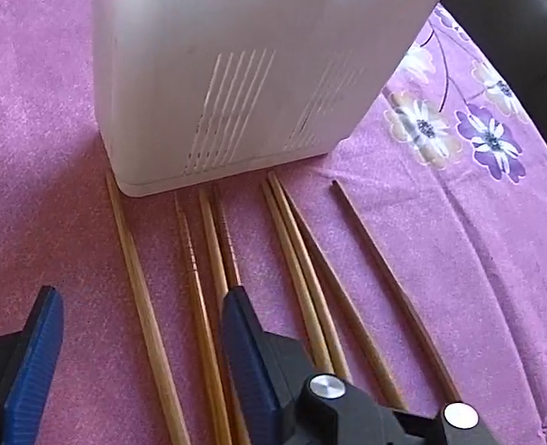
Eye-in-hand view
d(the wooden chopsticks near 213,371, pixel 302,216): 9 cm
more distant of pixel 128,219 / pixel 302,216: pixel 302,216
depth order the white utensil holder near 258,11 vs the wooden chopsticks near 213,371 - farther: the wooden chopsticks
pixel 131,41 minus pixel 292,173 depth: -13 cm
